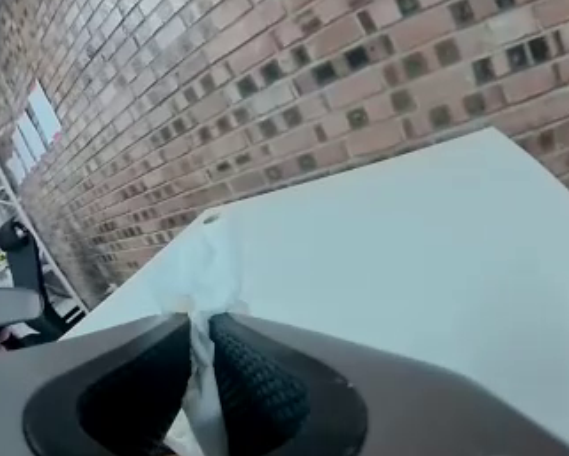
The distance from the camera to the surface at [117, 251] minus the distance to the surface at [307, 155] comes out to 56.8 cm.
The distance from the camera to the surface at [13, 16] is 58.7 cm.
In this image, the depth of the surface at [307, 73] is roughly 55.3 cm.
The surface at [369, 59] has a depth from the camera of 50.4 cm.
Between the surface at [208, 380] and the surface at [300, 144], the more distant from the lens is the surface at [300, 144].
